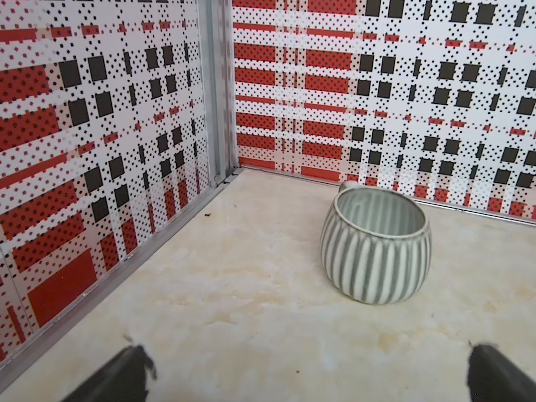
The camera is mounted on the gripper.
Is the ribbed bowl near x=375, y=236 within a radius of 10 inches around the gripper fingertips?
yes
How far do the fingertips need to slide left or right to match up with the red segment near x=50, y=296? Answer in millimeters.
250 millimeters left, roughly.
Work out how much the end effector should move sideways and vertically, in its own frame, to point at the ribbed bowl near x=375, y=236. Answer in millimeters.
Shift 56 millimeters right and 75 millimeters down.
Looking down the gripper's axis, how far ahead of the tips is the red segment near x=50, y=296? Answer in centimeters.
17.9 centimeters from the fingertips.
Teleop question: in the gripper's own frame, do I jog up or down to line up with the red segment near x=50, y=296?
It's down in the gripper's frame.
